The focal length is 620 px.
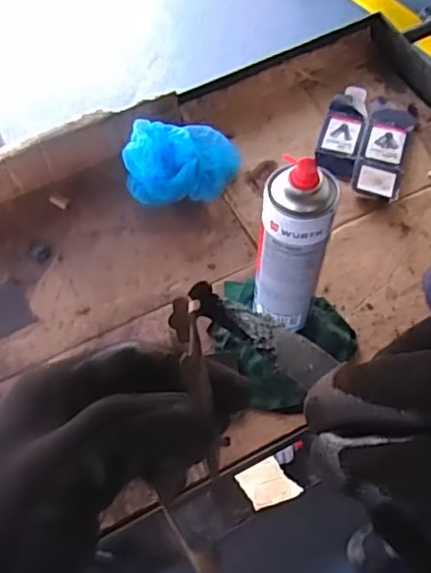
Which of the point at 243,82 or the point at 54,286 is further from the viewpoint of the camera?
the point at 243,82

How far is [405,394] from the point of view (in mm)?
163

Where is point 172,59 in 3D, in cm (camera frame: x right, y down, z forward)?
(-14.6, -75.3, 212.6)

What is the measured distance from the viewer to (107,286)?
73.7 centimetres

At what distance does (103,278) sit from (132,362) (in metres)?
0.50

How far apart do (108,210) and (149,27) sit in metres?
1.62

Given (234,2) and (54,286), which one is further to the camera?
(234,2)

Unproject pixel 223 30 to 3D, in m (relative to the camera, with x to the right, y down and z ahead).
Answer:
(0.024, -0.862, 2.179)

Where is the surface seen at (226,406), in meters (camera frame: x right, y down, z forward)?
(0.004, 0.051, 0.260)

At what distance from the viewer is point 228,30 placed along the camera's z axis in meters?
2.18

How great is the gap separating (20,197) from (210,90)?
286mm

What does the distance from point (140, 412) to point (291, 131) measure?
27.47 inches

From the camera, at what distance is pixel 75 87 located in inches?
80.46

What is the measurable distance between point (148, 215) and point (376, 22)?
433mm

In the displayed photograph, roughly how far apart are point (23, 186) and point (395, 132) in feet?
1.58

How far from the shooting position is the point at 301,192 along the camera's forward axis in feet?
1.77

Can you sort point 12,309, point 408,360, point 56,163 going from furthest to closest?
point 56,163, point 12,309, point 408,360

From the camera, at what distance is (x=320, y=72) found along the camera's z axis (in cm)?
88.9

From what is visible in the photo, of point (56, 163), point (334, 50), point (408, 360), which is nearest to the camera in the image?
point (408, 360)

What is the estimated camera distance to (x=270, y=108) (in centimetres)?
85.4

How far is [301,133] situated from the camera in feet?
2.75

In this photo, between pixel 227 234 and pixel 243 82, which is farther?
pixel 243 82

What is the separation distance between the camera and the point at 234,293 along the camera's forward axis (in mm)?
721
